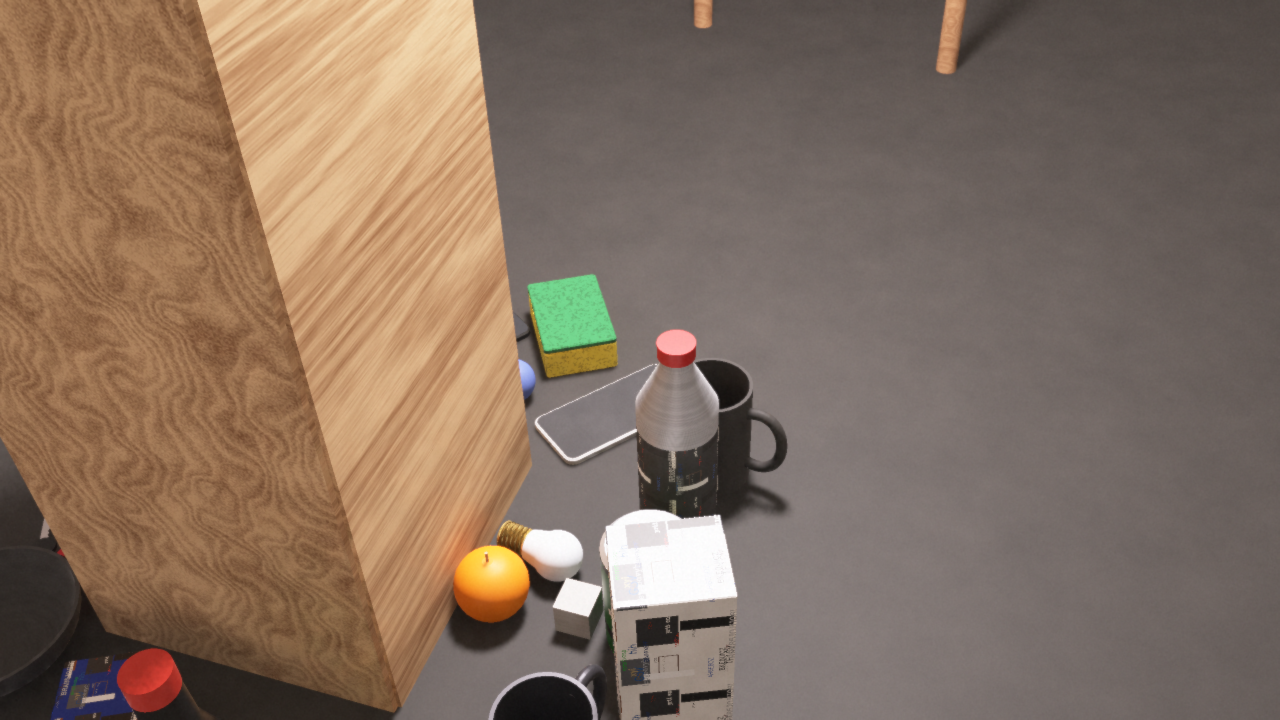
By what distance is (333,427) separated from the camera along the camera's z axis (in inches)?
27.78

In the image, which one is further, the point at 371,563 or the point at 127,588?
the point at 127,588

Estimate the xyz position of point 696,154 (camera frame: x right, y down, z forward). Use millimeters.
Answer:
(73, -265, 1492)

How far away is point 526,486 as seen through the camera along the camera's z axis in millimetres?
1056

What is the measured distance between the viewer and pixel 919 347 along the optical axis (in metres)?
1.19

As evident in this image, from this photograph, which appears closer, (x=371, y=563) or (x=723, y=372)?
(x=371, y=563)

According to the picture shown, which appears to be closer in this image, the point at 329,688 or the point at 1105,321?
the point at 329,688

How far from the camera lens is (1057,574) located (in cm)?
96.2

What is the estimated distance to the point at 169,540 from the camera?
32.29 inches

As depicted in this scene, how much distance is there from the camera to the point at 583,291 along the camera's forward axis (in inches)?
47.80

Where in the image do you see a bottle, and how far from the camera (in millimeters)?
(677, 433), 897 millimeters

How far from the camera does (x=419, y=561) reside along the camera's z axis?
866 mm

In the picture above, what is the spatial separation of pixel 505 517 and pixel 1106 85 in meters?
1.09

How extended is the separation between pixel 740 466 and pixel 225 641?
0.45m

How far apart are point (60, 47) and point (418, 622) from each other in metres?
0.49

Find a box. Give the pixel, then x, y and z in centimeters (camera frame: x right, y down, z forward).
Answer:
(672, 619), at (2.0, 15.8, 70.4)

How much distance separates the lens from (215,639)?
89.5 cm

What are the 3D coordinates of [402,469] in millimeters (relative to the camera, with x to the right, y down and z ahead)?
(-166, 77, 810)

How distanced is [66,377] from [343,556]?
207mm
